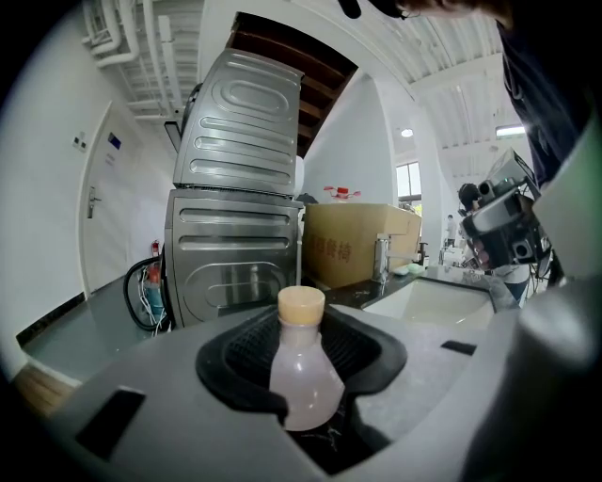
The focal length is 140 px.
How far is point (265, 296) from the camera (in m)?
0.571
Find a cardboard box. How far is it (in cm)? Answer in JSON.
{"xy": [340, 234], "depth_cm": 67.8}
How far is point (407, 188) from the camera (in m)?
4.962
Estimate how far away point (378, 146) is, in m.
1.020
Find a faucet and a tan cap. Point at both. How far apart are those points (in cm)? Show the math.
Faucet: pixel (383, 256), depth: about 44.7 cm
Tan cap: pixel (299, 303), depth: about 9.0 cm
Offset across the image: about 28.8 cm
Depth offset = 44.7 - 9.0 = 35.7 cm
Distance = sqrt(offset across the image^2 + depth offset^2) = sqrt(28.8^2 + 35.7^2) = 45.9 cm
